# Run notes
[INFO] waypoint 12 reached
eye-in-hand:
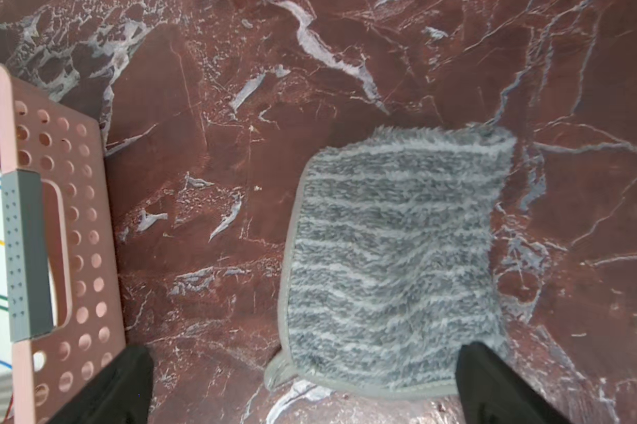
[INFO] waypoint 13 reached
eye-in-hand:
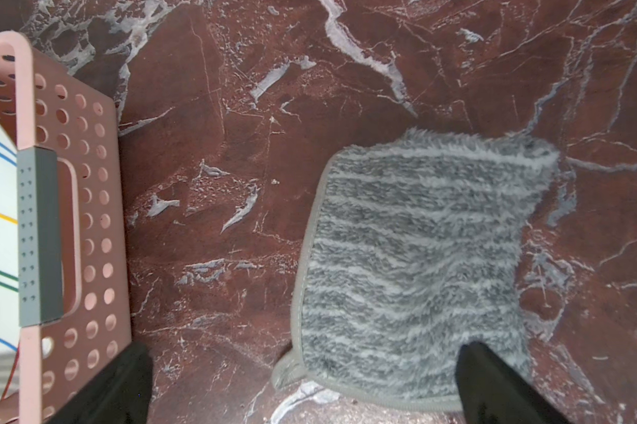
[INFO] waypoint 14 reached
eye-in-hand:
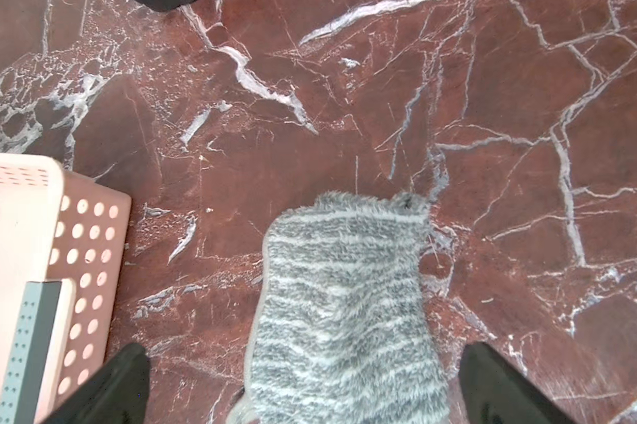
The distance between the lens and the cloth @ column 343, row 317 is 7.4 inches.
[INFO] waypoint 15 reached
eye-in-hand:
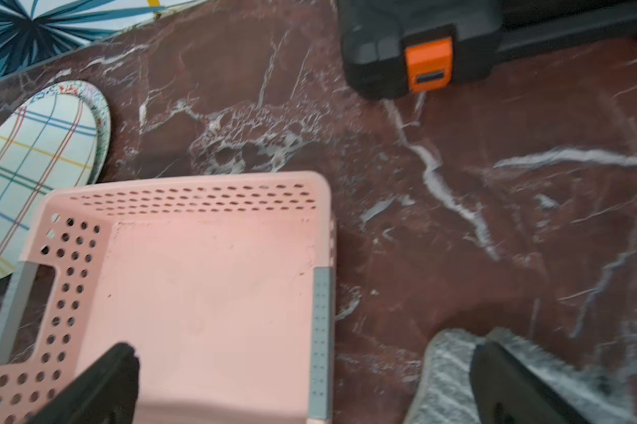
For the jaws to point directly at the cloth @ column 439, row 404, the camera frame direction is down.
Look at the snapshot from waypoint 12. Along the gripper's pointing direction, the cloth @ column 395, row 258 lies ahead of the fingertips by 2.8 inches.
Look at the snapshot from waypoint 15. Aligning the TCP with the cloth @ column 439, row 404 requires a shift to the right.
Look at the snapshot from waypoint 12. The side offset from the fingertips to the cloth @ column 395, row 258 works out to 1.7 inches to the right.
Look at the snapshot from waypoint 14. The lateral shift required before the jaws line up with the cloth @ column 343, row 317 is 0.8 inches to the right.
